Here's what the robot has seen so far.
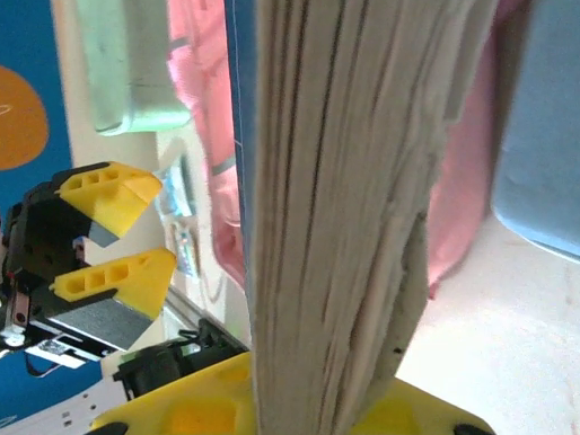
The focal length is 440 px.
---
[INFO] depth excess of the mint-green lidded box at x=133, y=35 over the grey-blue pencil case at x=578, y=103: 36.3 centimetres
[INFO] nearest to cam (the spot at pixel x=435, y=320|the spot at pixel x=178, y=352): the spot at pixel x=435, y=320
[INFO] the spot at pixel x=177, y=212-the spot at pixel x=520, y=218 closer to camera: the spot at pixel x=520, y=218
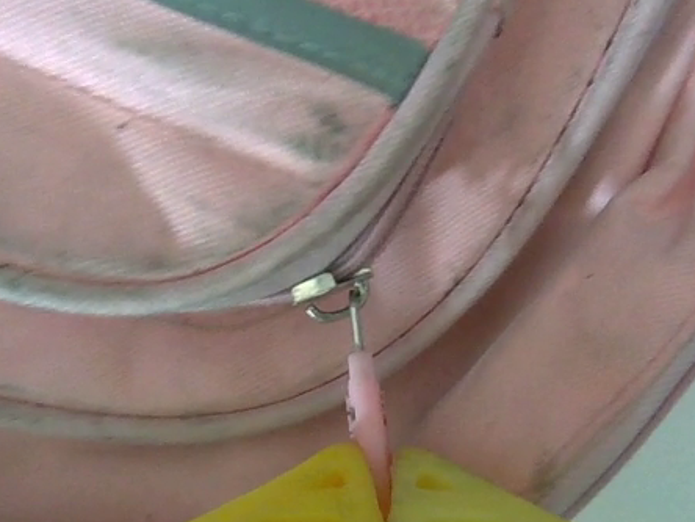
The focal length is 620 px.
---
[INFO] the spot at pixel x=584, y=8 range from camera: 9.1 centimetres
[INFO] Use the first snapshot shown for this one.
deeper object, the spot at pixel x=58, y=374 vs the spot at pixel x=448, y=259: the spot at pixel x=58, y=374
